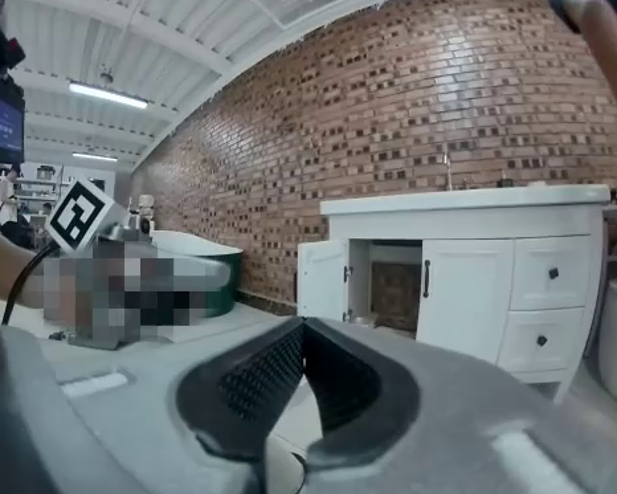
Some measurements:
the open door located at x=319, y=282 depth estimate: 0.60 metres.
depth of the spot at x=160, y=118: 2.67 metres.
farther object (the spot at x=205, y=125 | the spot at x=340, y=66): The spot at x=205, y=125.
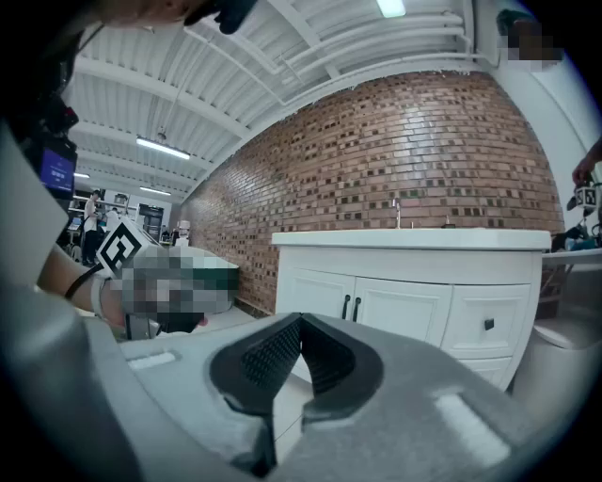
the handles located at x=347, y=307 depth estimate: 0.43 metres.
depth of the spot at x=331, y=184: 1.04 metres.
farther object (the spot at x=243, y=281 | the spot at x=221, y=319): The spot at x=243, y=281.
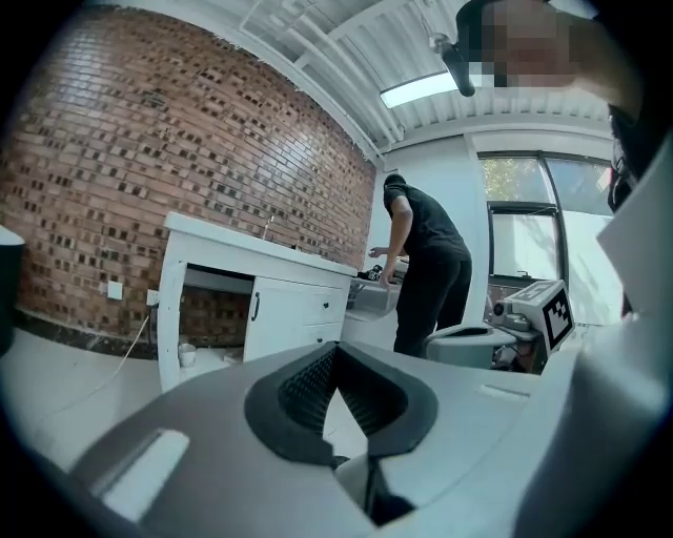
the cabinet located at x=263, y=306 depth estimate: 0.63 metres.
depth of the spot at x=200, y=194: 0.71 metres.
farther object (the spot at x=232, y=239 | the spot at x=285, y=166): The spot at x=285, y=166.
